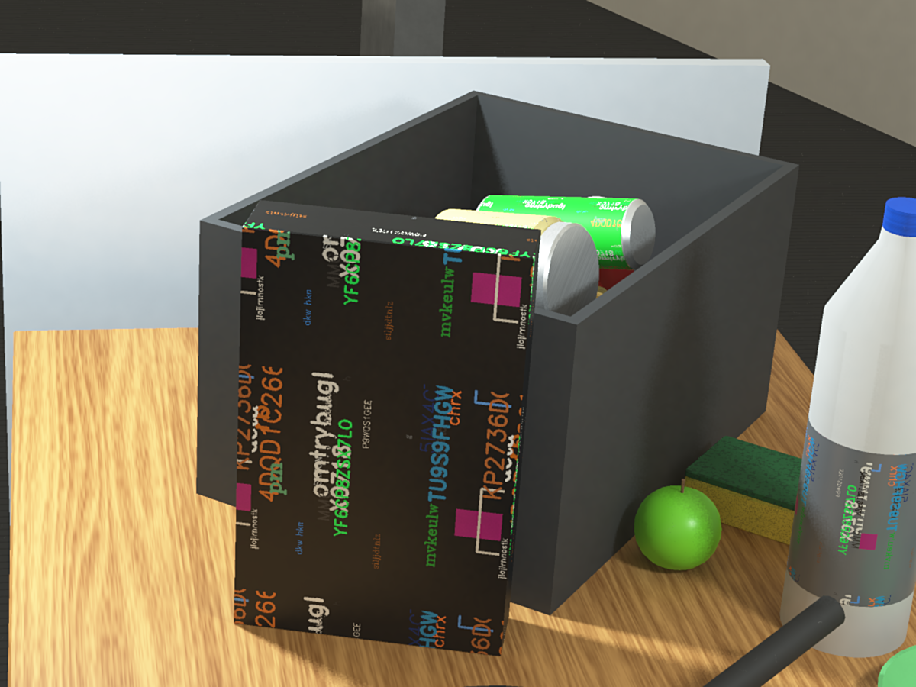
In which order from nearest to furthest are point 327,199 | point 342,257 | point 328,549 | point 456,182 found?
point 342,257 → point 328,549 → point 327,199 → point 456,182

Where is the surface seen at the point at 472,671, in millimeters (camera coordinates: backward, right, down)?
(-1377, 9, 216)

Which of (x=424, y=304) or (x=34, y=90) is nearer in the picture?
(x=424, y=304)

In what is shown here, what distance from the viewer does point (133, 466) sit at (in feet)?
5.28

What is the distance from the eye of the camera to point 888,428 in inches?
53.18

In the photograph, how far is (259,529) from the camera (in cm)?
137.9

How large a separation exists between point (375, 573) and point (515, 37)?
158.29 inches

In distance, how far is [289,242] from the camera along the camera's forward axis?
4.246 ft

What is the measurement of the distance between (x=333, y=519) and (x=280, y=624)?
0.298 ft

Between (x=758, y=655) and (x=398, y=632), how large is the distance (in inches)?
9.69

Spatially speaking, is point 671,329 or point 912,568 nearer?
point 912,568

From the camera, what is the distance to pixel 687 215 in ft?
5.69

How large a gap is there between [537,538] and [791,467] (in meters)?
0.26

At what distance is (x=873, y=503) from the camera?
4.505 feet

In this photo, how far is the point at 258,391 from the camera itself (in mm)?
1338

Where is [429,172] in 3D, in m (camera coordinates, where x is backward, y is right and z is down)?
(-1.754, -0.024, -0.143)

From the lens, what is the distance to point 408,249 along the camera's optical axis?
1.29m
